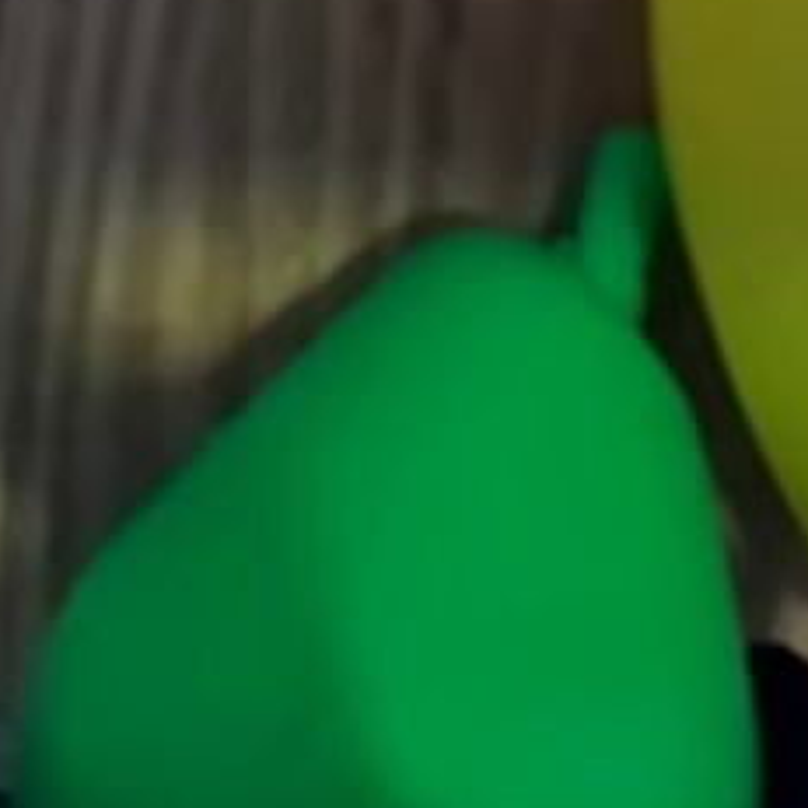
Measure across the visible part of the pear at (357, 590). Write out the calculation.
Real span ≈ 5.7 cm
Opposite edges: (89, 569), (737, 620)
Apparent span = sqrt((737 - 89)^2 + (620 - 569)^2) = 650 px
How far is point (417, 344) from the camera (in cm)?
11.6
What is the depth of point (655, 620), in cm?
10.9
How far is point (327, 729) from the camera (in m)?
0.10
